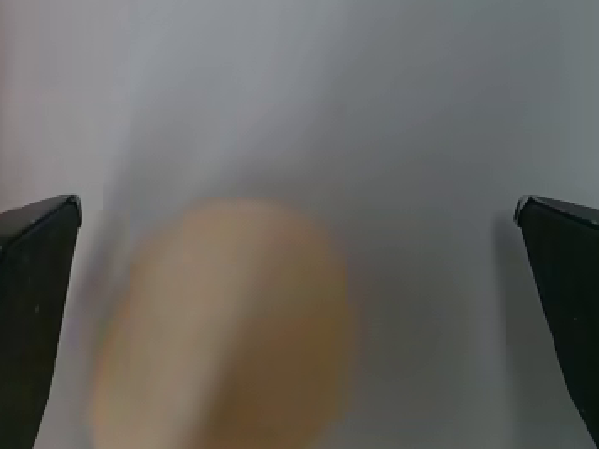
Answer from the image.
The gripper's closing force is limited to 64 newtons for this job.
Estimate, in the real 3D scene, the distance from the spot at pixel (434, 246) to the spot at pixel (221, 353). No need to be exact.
approximately 4 centimeters
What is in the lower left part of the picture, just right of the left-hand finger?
It is a blurry, rounded, tan-orange object that can't be identified for certain.
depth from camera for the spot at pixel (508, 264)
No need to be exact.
approximately 11 centimeters
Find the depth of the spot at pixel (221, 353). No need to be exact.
approximately 11 centimeters
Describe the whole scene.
A blurry, rounded tan-orange shape sits against a plain grey background, with a shadow falling across part of it. Black gripper parts come in from the left and right edges, and they look sharper than the rest of the view.
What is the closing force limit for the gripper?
The closing force limit is 64 newtons.
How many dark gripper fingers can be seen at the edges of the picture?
Two dark gripper fingers can be seen.
